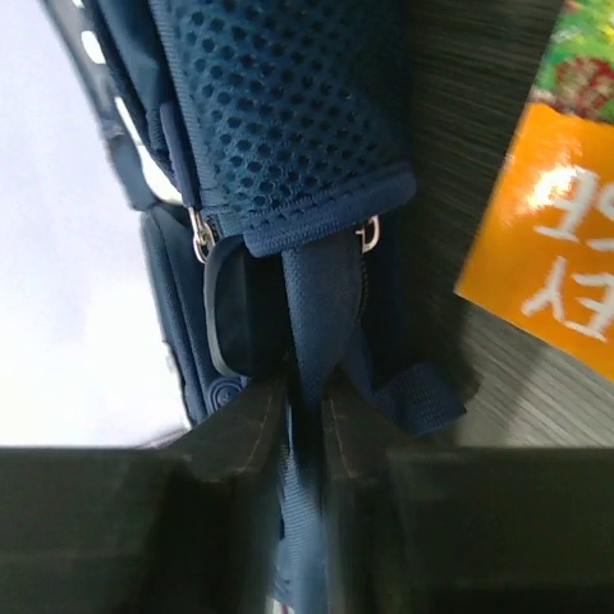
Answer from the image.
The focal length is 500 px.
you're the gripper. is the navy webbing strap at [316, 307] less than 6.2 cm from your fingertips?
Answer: yes
